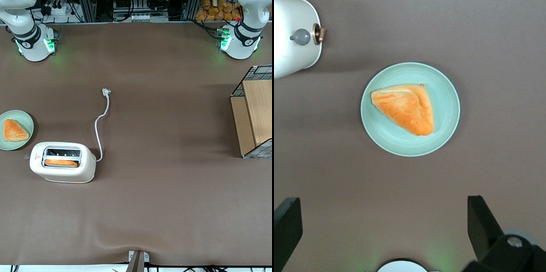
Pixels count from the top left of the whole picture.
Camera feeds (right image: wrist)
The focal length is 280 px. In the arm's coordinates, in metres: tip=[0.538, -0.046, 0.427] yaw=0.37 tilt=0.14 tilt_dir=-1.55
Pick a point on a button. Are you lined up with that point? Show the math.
Button: pixel (301, 36)
Going straight down, the gripper lands at: (410, 69)
Offset right in the image ≈ -0.154 m
Offset up in the image ≈ 0.074 m
Image right, in the arm's axes = (cos(yaw), sin(yaw)) = (cos(0.37), sin(0.37)) = (0.932, 0.362)
Image up, in the arm's axes = (-sin(yaw), cos(yaw)) = (-0.362, 0.932)
Move = offset right · image right + offset up · image up = -0.154 · (0.932, 0.362) + 0.074 · (-0.362, 0.932) = (-0.170, 0.013) m
New position = tip + move = (0.538, -0.046) + (-0.170, 0.013) = (0.368, -0.033) m
Length of the move = √((-0.170)² + 0.013²) = 0.170 m
Lined up (within 0.02 m)? 0.170 ≥ 0.02, so no
